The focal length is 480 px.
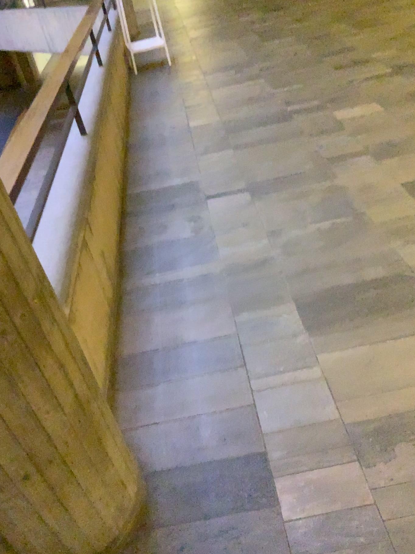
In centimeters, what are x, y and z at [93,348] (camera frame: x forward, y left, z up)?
(196, 46, -29)

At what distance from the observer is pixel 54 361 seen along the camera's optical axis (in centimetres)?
119

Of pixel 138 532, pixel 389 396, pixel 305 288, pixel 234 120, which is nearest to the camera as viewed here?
pixel 138 532

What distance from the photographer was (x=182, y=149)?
4.14 meters

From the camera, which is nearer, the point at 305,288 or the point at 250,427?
the point at 250,427

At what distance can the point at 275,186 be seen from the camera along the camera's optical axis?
3.37 metres

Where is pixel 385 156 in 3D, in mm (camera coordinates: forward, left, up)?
(3460, -1277, 866)

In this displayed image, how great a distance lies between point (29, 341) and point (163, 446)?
3.06 ft

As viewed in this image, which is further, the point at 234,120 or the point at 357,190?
the point at 234,120

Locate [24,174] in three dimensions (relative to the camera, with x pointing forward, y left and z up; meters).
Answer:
(1.85, 0.70, 0.39)

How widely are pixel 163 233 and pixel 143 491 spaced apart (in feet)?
5.63

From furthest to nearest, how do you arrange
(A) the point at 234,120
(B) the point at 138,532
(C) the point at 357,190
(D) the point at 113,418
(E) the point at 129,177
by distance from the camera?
(A) the point at 234,120 → (E) the point at 129,177 → (C) the point at 357,190 → (D) the point at 113,418 → (B) the point at 138,532

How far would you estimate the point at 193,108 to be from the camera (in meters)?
4.94

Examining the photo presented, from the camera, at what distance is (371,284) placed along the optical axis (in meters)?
2.38

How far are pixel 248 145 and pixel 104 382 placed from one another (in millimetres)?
2596

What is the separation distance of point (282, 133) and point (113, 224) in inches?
84.9

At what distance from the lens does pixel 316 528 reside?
60.5 inches

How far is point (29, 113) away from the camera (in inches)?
92.2

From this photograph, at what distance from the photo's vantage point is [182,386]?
209 centimetres

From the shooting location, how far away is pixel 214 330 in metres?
2.34

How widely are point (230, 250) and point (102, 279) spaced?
0.93m

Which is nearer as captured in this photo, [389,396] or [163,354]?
[389,396]

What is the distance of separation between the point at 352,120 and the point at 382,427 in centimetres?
303
